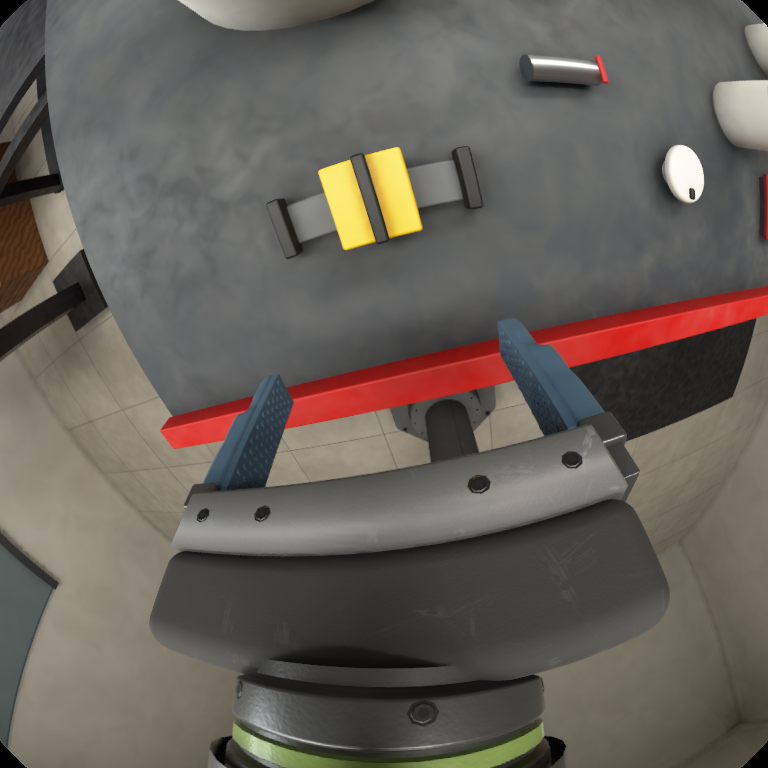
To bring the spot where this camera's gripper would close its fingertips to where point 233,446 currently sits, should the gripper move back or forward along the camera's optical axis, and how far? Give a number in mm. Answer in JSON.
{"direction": "back", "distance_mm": 40}

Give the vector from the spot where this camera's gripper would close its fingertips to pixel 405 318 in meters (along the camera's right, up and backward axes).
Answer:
(0.015, 0.042, -0.090)

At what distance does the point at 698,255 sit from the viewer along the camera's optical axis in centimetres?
18.6

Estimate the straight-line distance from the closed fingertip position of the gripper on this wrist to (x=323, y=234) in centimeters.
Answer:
11.4

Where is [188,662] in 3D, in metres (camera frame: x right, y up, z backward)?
(-1.962, -2.795, -1.842)

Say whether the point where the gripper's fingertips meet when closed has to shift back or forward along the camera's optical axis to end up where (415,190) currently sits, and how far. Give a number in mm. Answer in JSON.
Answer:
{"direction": "forward", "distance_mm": 29}

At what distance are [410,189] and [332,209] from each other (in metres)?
0.045

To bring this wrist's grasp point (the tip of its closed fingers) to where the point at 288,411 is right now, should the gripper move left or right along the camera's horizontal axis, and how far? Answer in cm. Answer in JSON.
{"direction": "left", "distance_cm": 5.1}

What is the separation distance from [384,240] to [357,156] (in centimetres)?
5.0

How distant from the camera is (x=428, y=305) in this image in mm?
238

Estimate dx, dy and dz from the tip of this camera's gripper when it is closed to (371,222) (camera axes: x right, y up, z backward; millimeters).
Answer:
(-9, 79, -4)

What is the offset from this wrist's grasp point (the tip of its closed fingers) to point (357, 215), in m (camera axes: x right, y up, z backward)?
(-0.017, 0.086, -0.007)

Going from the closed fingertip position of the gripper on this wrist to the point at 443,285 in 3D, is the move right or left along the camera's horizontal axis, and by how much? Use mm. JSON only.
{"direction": "right", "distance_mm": 43}

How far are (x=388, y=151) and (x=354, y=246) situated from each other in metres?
0.060

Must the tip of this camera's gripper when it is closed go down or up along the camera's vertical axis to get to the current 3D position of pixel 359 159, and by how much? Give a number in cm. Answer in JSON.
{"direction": "up", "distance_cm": 10.9}

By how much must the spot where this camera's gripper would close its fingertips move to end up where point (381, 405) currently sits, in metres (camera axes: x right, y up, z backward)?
(-0.004, -0.028, -0.106)

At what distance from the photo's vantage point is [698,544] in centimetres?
230.2

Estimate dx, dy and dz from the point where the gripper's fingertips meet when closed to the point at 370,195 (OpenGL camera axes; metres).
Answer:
(-0.009, 0.091, 0.005)

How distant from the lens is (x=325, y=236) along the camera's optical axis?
0.209 meters

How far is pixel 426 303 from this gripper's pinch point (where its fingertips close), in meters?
0.102
